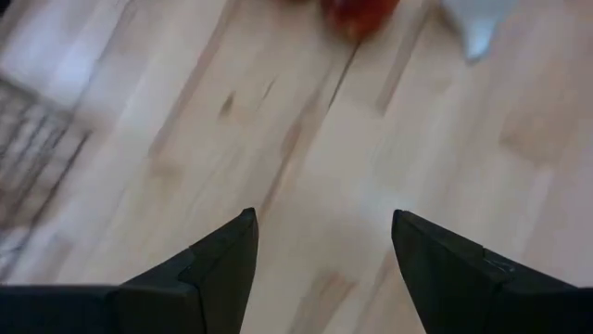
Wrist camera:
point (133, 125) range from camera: 27 cm
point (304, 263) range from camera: 23 cm
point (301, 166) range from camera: 25 cm
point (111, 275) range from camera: 25 cm
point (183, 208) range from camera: 25 cm
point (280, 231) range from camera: 24 cm
